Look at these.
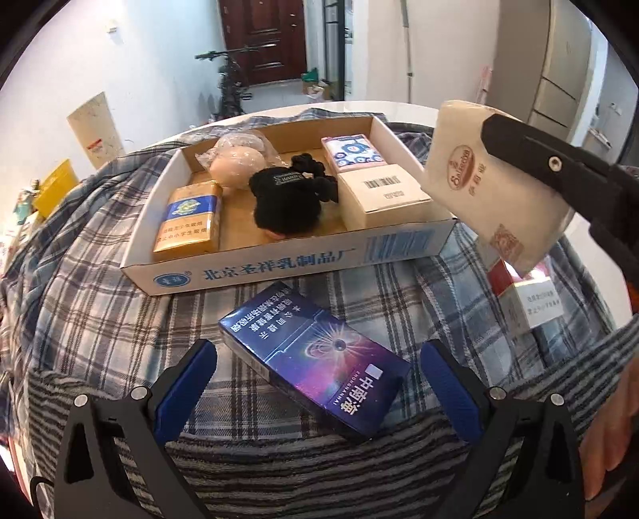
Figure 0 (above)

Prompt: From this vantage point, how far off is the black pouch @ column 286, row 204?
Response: roughly 6.9 inches

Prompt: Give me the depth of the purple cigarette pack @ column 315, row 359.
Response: roughly 4.6 inches

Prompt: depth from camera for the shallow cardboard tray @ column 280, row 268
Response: roughly 6.3 inches

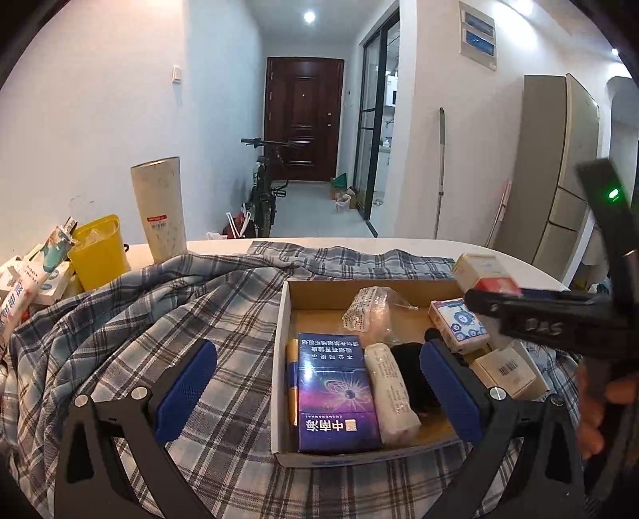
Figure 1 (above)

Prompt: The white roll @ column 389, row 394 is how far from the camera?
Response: roughly 5.2 inches

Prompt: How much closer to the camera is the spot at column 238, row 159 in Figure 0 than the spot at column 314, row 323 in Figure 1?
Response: 2.6 inches

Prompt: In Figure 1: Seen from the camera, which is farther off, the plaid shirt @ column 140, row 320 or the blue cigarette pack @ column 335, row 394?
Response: the plaid shirt

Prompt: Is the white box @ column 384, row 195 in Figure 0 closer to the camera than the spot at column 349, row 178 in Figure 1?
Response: yes

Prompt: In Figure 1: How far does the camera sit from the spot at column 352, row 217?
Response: roughly 106.1 inches

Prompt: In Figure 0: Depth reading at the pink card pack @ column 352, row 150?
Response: roughly 9.0 inches

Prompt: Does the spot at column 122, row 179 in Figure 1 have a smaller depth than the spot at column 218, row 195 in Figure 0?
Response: no

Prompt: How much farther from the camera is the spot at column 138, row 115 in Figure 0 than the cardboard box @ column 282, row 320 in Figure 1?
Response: 24.4 inches

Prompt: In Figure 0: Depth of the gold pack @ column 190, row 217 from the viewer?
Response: roughly 7.3 inches

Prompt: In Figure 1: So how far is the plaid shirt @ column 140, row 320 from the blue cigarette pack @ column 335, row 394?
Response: roughly 8.2 inches

